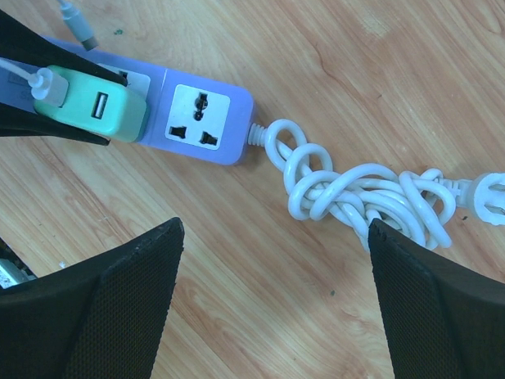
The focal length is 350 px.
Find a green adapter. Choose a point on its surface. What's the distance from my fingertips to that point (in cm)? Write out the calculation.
Where the fingertips would meet: at (274, 227), depth ≈ 14.9 cm
Green adapter: at (102, 108), depth ≈ 16.5 cm
Ahead = object depth − fingertip depth = 16.5 − 14.9 = 1.6 cm
Right of the fingertips ≈ -8.2 cm
Down from the fingertips ≈ -5.4 cm
Straight-line distance = √(ahead² + right² + down²) = √(1.6² + (-8.2)² + (-5.4)²) = 9.9 cm
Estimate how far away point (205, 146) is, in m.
0.211
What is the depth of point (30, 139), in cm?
23.8
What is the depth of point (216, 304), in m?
0.251
